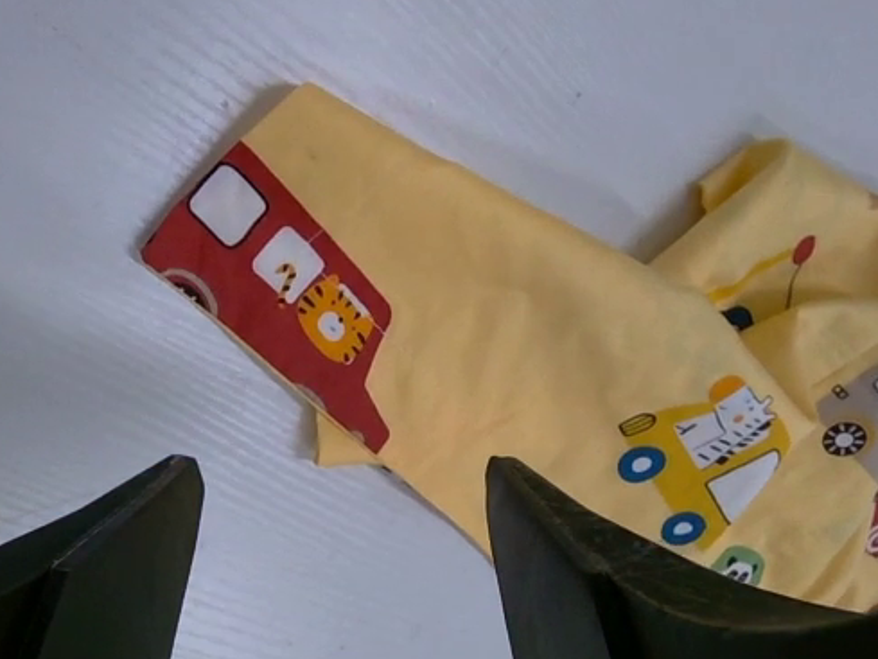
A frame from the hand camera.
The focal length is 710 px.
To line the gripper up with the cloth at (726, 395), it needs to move 13 cm to the right.
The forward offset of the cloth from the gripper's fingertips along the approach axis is 7 cm.
